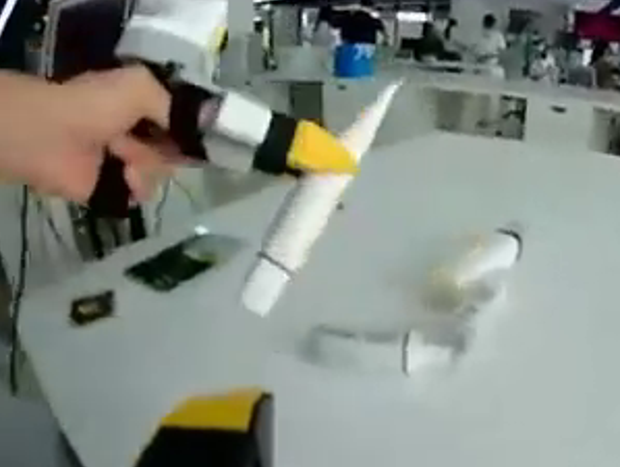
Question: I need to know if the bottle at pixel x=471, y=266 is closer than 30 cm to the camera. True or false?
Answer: false

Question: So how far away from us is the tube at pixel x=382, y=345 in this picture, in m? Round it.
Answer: 0.34 m

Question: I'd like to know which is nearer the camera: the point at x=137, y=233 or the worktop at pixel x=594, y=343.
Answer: the worktop at pixel x=594, y=343

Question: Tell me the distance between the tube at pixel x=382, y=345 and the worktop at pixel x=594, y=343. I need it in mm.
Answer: 193 mm

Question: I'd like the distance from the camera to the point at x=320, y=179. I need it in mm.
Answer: 272 mm

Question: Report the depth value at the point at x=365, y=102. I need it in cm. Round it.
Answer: 297 cm

